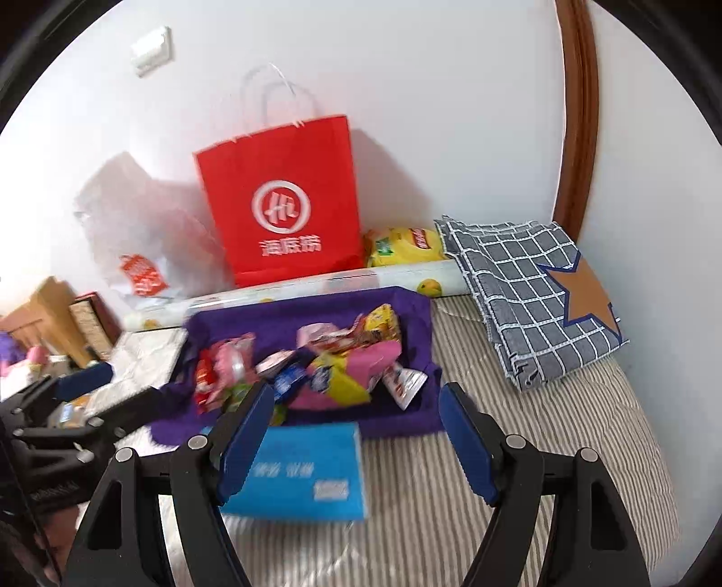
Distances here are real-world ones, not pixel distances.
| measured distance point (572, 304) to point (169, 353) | 66.7 cm |
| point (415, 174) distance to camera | 46.0 cm |
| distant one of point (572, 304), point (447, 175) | Point (447, 175) |
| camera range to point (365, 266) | 46.1 cm |
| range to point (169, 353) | 39.4 cm |
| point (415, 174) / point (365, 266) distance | 20.0 cm |
